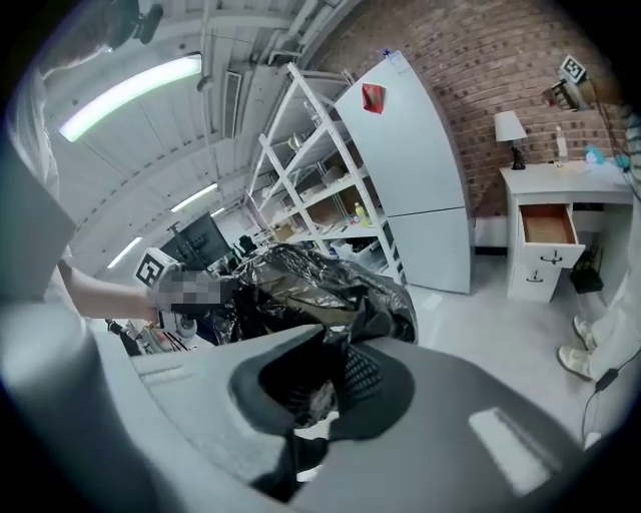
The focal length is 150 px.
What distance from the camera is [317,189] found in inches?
79.55

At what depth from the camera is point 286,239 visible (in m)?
2.983

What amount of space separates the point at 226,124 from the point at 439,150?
2.604 m

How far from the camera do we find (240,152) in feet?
9.749

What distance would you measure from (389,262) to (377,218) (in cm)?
39.3

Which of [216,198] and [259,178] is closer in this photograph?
[259,178]

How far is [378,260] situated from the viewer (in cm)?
138.0

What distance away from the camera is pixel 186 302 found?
8.36 inches

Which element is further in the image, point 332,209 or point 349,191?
point 332,209

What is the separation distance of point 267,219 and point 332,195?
79.95 inches

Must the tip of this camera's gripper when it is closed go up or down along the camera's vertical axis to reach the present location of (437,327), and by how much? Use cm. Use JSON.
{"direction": "down", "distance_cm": 46.6}

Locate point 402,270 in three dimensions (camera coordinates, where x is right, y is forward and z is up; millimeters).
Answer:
(752, 1323, -181)

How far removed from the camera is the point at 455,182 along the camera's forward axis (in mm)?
575

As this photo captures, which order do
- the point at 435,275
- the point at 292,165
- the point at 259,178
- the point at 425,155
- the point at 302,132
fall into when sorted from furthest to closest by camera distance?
the point at 259,178 > the point at 302,132 > the point at 292,165 > the point at 435,275 > the point at 425,155

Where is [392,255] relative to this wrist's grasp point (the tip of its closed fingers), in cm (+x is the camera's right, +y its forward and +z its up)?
(57.8, 106.6, 1.2)

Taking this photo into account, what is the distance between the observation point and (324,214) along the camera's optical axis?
2606 millimetres

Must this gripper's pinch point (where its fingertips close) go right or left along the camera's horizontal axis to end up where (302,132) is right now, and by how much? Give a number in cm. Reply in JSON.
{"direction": "left", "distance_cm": 24.3}

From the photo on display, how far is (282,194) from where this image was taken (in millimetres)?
3062

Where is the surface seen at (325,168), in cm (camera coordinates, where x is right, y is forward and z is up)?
(3.3, 192.3, 113.1)

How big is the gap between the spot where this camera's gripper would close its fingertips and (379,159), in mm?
999

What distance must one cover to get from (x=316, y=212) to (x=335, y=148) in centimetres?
127.4

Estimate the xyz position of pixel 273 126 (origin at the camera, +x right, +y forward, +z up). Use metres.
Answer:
(-0.477, 1.192, 1.218)

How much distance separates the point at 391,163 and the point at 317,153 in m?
0.953

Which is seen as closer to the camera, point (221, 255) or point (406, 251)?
point (406, 251)

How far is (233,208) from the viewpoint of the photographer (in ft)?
17.046

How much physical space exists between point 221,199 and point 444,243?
20.744 feet

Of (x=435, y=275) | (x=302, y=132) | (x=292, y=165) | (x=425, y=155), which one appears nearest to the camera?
(x=425, y=155)
